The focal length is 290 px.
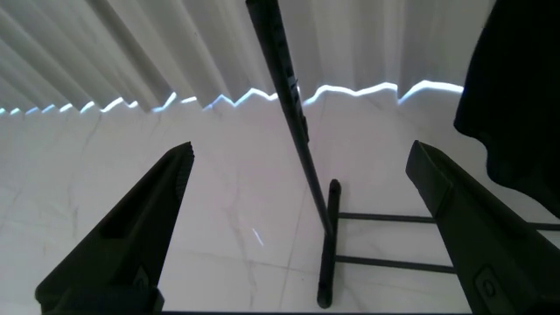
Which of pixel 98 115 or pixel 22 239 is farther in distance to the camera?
pixel 98 115

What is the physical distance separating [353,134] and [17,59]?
1810 mm

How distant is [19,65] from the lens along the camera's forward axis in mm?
1555

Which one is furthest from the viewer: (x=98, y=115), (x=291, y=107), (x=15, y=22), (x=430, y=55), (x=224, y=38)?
(x=98, y=115)

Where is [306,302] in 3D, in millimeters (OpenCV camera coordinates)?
(79, 406, 798)

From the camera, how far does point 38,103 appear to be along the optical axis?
1804 millimetres

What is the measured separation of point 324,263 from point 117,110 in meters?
1.44

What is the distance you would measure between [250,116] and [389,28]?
2.154 feet

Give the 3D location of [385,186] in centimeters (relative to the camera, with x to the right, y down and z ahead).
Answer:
(35.3, 9.3, 93.5)

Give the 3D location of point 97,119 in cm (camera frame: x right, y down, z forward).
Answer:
(-104.0, -22.7, 161.4)

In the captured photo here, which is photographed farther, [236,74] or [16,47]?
[16,47]

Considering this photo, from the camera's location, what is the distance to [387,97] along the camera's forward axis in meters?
1.14

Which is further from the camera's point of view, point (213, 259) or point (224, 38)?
point (224, 38)

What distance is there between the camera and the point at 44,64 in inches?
59.10

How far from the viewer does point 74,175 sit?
1.38 meters

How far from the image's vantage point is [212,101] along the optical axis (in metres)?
1.40

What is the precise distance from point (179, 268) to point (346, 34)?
100.3 centimetres

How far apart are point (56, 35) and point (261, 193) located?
1.27 meters

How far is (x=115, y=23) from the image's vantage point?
1.22 m

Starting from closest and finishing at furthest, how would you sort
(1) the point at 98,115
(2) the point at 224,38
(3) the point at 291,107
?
(3) the point at 291,107
(2) the point at 224,38
(1) the point at 98,115

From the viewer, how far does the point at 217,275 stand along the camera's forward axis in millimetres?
910

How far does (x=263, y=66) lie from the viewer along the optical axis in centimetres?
117.8

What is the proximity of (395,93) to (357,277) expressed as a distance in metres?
0.73
